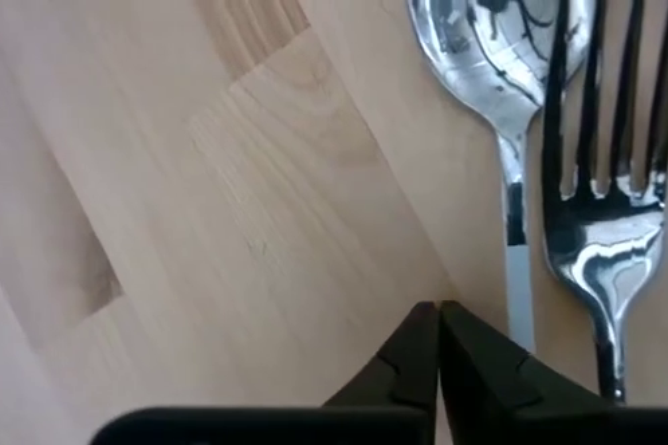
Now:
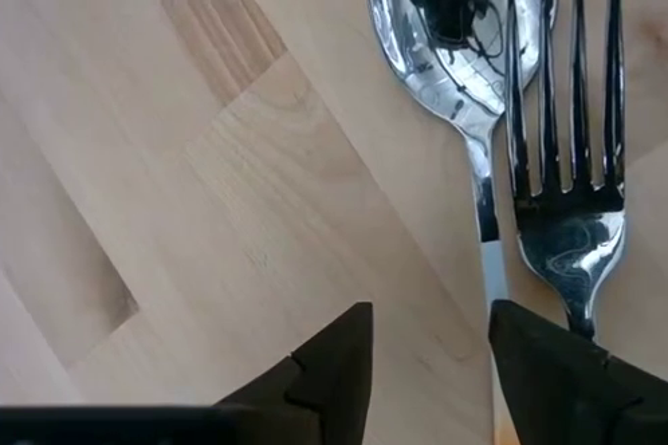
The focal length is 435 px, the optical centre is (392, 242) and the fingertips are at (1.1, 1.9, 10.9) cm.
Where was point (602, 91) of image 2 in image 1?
[652, 88]
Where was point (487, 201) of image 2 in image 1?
[516, 202]
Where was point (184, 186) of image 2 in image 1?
[185, 163]
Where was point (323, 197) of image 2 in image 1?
[334, 185]
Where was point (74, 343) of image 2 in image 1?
[47, 323]
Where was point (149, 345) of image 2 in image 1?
[129, 331]
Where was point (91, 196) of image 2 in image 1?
[87, 167]
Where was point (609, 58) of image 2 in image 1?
[665, 48]
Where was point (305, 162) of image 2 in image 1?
[317, 147]
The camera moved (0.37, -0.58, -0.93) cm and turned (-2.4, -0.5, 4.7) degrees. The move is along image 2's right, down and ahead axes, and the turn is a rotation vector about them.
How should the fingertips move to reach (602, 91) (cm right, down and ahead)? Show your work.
Same point in image 1: (652, 88)
Lens distortion: small
Corrected for the turn = (652, 88) rotated by (2.4, 0.5, -4.7) degrees = (647, 45)
Disparity in y = 45 − 91 = -46 px
Pixels from centre = 45 − 242 = -197 px
Depth = (focal length × move down − pixels from centre × move ahead) / disparity = (435 × (-0.58) − (-197) × (-0.93)) / (-46) = (-252.3 − 183.21) / (-46) = -435.51 / (-46) = 9.5 cm
Right of the camera = (x − centre x) × depth / focal length = (602 − 392) × 9.5 / 435 = 4.6 cm
Down from the camera = (y − centre y) × depth / focal length = (91 − 242) × 9.5 / 435 = -3.3 cm
From the fingertips = (right, down, depth) − fingertips = (4.6, -3.3, 9.5) − (1.1, 1.9, 10.9) = (3.5, -5.2, -1.4) cm
Between the fingers? no
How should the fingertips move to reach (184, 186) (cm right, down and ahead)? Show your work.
Same point in image 1: (185, 163)
Lens distortion: small
Corrected for the turn = (185, 163) rotated by (2.4, 0.5, -4.7) degrees = (182, 162)
Disparity in y = 162 − 186 = -24 px
Pixels from centre = 162 − 242 = -80 px
Depth = (focal length × move down − pixels from centre × move ahead) / disparity = (435 × (-0.58) − (-80) × (-0.93)) / (-24) = (-252.3 − 74.4) / (-24) = -326.7 / (-24) = 13.6 cm
Right of the camera = (x − centre x) × depth / focal length = (184 − 392) × 13.6 / 435 = -6.5 cm
Down from the camera = (y − centre y) × depth / focal length = (186 − 242) × 13.6 / 435 = -1.8 cm
From the fingertips = (right, down, depth) − fingertips = (-6.5, -1.8, 13.6) − (1.1, 1.9, 10.9) = (-7.6, -3.7, 2.7) cm
Between the fingers? no
